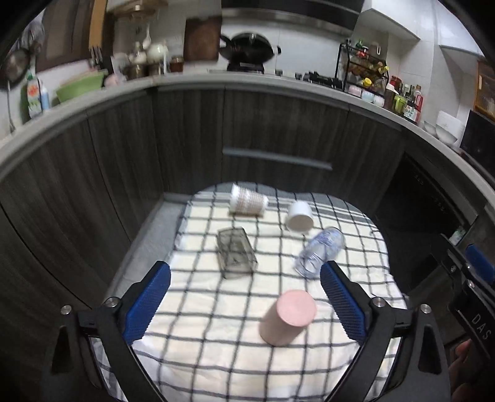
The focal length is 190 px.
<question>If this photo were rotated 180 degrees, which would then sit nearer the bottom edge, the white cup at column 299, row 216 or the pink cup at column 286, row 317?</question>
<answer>The white cup</answer>
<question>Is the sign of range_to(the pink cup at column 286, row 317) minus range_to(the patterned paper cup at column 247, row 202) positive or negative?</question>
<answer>Negative</answer>
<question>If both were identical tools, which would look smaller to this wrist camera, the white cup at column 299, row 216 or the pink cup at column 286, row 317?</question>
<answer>The white cup</answer>
